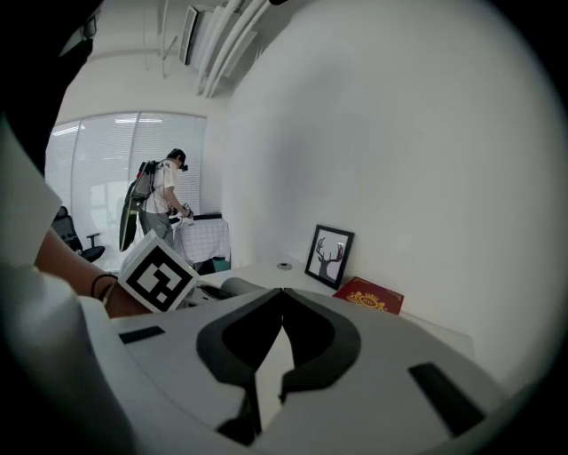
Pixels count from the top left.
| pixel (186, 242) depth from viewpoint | 130.9cm. |
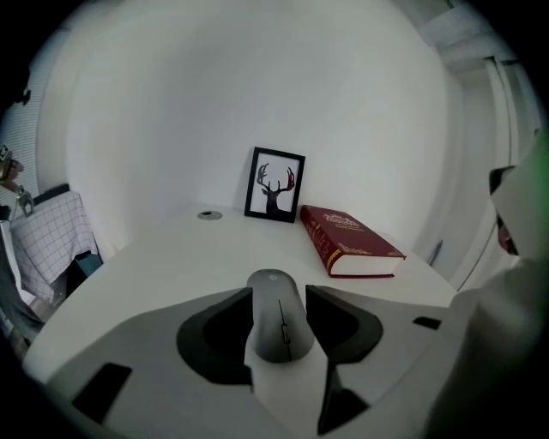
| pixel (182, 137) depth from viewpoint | 32.1cm. |
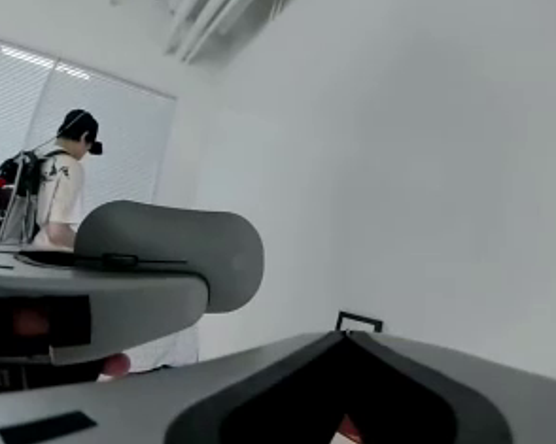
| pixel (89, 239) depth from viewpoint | 12.7cm. |
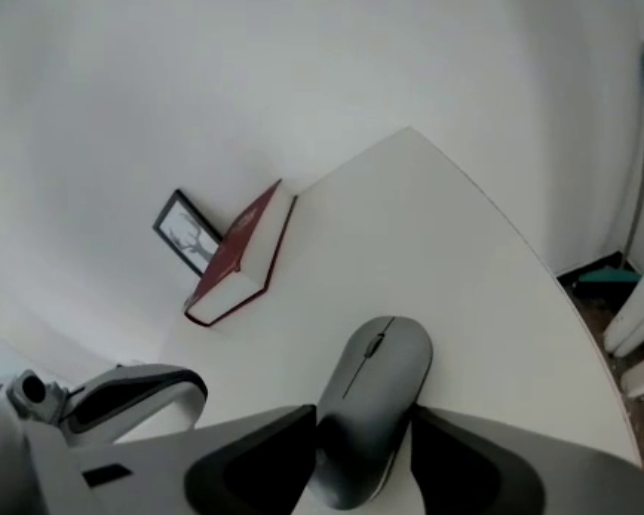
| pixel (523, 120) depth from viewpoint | 31.9cm. |
